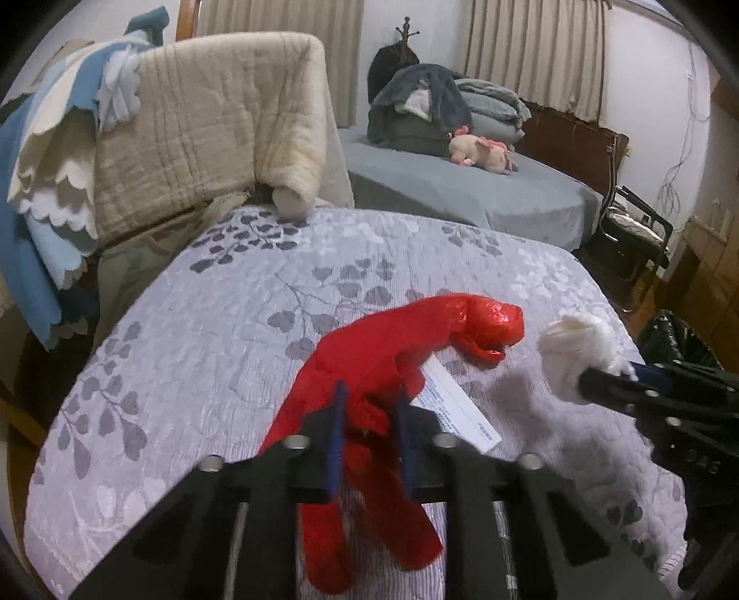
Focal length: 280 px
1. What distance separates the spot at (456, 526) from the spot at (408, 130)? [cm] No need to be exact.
151
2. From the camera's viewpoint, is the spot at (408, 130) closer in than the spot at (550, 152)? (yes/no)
yes
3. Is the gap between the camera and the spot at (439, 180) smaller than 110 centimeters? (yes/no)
yes
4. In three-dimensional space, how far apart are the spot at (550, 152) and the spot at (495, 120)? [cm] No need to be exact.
119
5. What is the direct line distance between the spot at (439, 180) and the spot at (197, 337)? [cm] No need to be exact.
75
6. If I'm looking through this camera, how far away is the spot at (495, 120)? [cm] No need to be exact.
106
